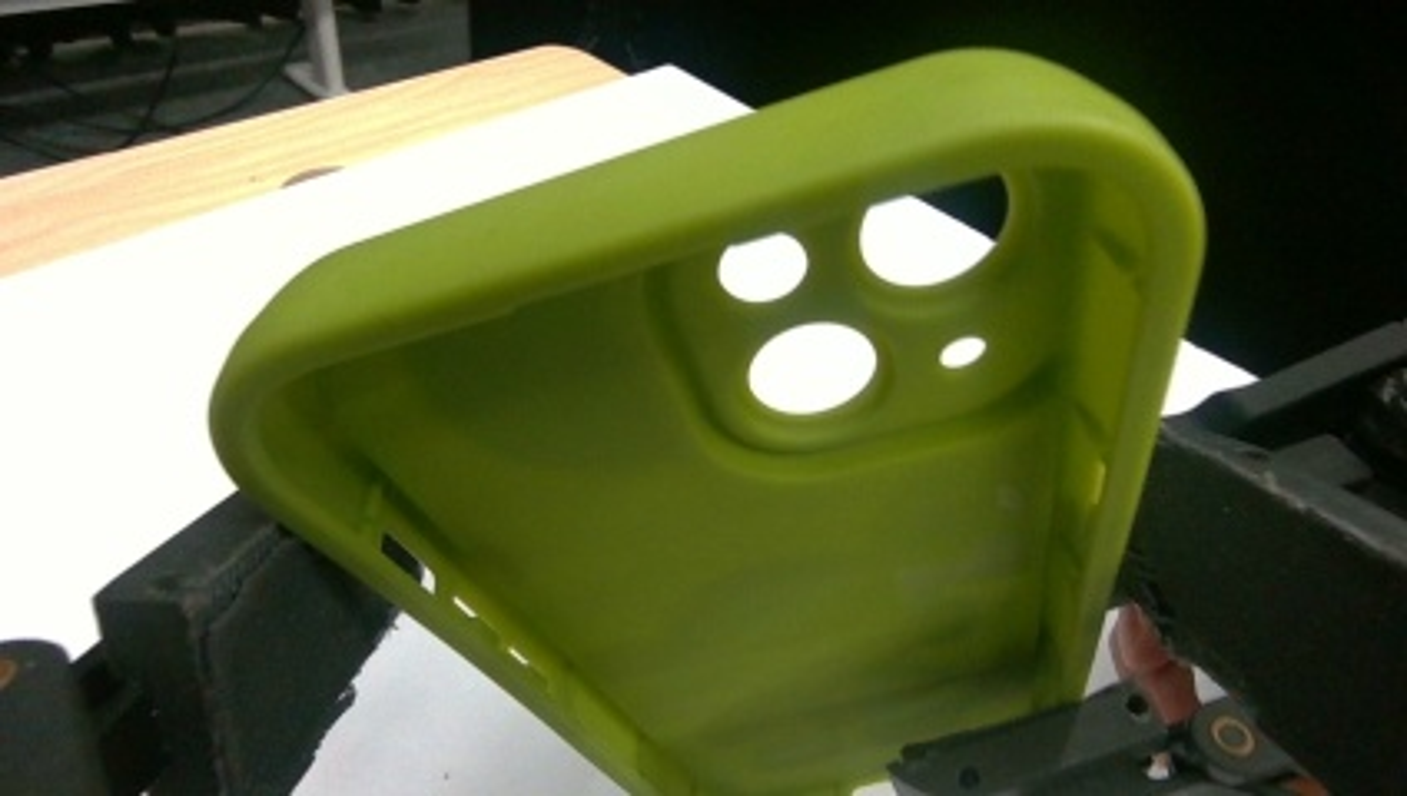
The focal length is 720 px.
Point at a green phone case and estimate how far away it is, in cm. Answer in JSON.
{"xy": [731, 499], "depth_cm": 8.1}
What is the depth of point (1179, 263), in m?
0.047
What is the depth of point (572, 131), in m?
0.400
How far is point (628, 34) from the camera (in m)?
1.466
